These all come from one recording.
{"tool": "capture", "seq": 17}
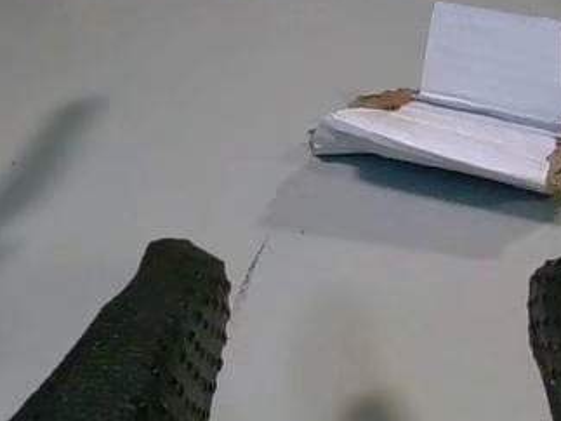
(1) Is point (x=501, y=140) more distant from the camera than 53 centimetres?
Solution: No.
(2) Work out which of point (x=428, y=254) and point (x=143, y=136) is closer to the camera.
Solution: Looks like point (x=428, y=254).
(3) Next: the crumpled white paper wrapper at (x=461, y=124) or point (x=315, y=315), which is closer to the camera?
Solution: Point (x=315, y=315), I think.
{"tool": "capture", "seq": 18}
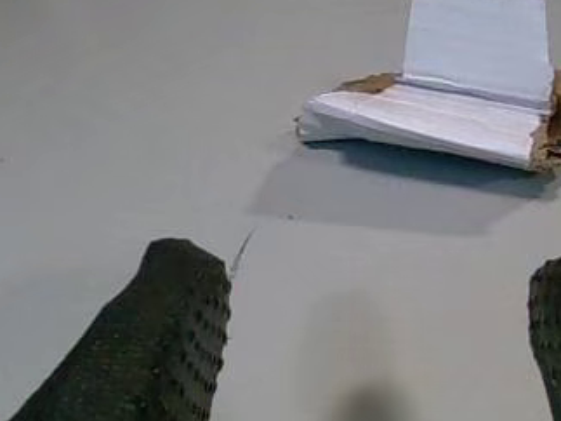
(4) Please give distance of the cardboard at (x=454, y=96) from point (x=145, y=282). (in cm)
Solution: About 19.1 centimetres, straight-line.
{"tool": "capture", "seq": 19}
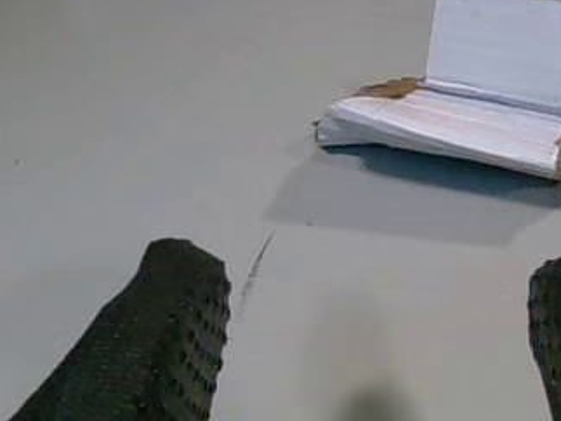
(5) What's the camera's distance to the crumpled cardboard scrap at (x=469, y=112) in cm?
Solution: 23.2 centimetres from the camera.
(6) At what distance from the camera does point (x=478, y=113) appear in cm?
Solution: The camera is 23.2 centimetres from point (x=478, y=113).
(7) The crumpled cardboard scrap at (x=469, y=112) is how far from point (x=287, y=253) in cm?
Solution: It's about 7.8 centimetres.
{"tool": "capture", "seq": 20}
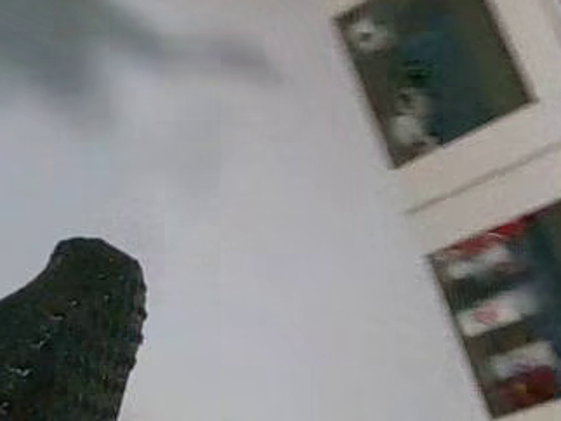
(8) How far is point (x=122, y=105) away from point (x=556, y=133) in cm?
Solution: Close to 69.1 centimetres.
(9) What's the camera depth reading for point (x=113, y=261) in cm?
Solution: Around 9.4 centimetres.
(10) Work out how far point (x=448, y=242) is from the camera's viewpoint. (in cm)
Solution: About 92.3 centimetres.
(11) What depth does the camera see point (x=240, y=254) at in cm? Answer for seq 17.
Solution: Around 22.8 centimetres.
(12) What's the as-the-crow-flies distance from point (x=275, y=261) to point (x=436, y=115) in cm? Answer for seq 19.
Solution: 7.3 centimetres
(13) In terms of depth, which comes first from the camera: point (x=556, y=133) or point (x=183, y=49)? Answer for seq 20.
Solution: Looks like point (x=183, y=49).
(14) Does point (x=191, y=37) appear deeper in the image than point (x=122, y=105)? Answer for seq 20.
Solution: Yes.
